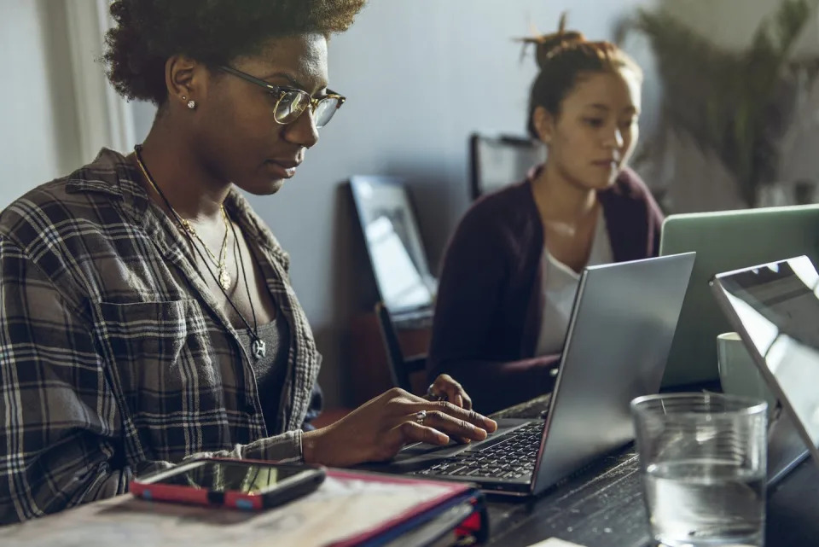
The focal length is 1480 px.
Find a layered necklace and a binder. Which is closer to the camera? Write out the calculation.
Layered necklace: pixel (216, 260), depth ≈ 184.8 cm
Binder: pixel (425, 516), depth ≈ 105.9 cm
Depths: 105.9 < 184.8
Closer: binder
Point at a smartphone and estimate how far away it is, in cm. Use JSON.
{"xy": [229, 484], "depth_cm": 110.1}
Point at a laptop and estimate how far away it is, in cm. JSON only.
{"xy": [583, 386], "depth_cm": 127.7}
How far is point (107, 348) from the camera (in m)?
1.55
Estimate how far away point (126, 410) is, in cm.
156.0
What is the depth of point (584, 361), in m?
1.26
